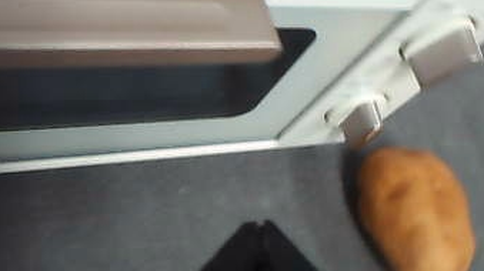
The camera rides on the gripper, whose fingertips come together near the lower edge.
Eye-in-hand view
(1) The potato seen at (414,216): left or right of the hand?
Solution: right
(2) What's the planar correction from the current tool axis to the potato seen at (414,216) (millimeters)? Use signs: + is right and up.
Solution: [95, -128]
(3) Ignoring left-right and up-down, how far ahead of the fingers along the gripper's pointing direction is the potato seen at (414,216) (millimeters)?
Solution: 244
